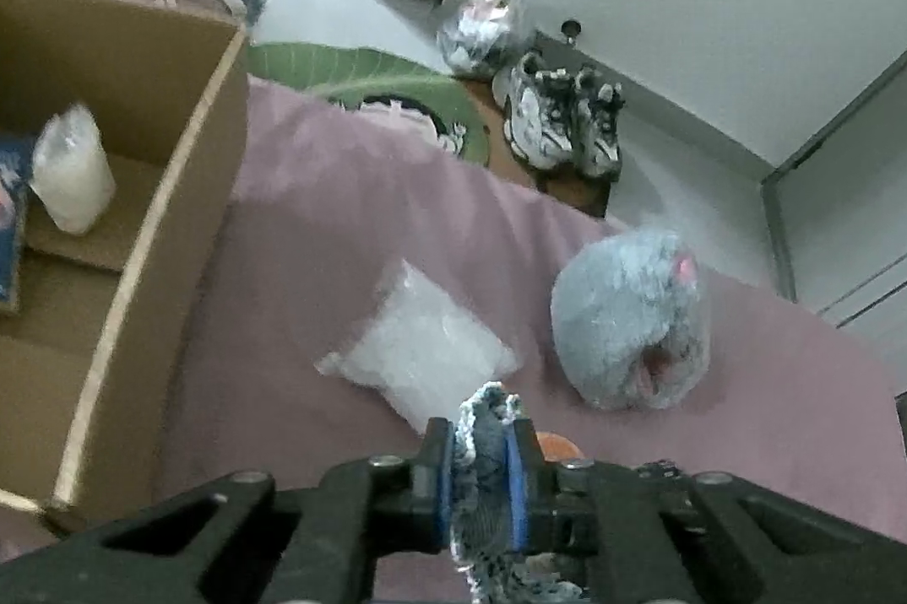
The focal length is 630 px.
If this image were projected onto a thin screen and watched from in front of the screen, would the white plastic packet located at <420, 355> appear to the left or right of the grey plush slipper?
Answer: Left.
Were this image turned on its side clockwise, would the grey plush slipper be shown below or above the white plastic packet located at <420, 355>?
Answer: Below.
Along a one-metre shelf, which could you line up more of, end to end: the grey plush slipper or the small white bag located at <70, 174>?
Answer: The small white bag.
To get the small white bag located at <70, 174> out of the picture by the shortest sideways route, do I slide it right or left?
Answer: Left.
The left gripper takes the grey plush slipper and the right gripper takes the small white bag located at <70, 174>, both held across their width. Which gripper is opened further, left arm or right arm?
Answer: Left arm.
